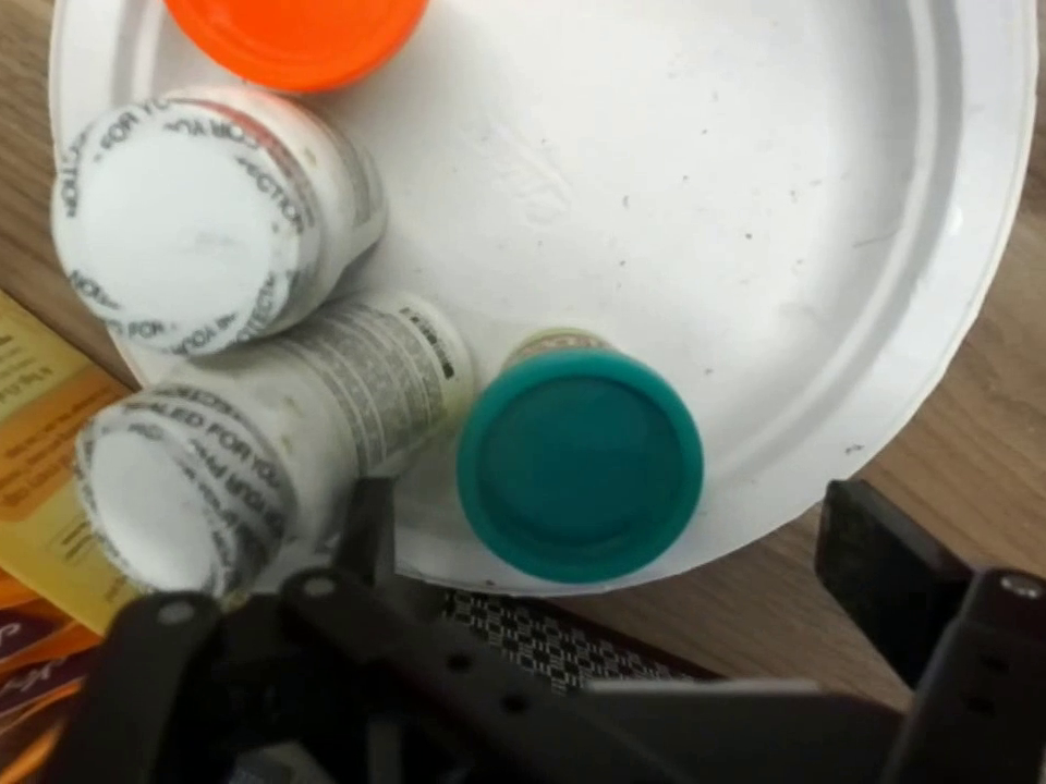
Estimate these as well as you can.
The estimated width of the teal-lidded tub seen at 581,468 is 5 centimeters.
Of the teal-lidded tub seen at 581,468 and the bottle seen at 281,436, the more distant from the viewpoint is the teal-lidded tub.
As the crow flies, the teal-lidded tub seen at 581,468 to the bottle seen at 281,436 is 6 centimeters.
